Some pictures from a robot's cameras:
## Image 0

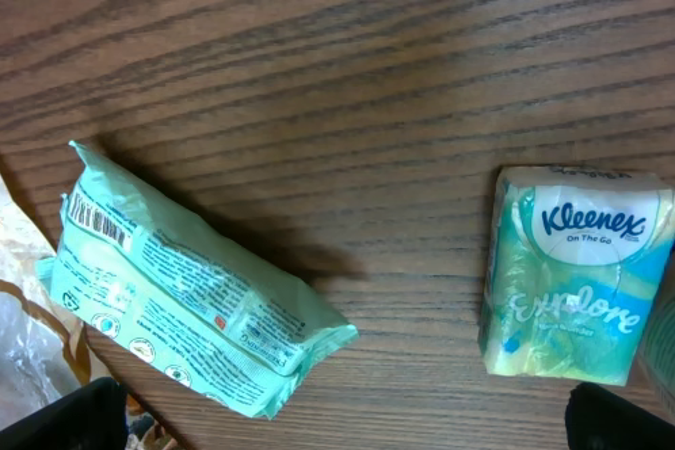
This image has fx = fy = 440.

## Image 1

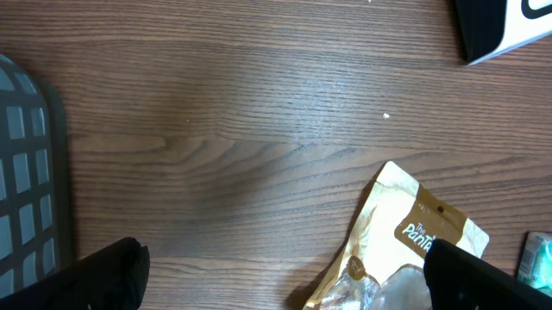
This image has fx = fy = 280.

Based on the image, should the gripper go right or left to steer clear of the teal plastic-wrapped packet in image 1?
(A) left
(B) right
(A)
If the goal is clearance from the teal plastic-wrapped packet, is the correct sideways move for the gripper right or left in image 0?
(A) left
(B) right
(B)
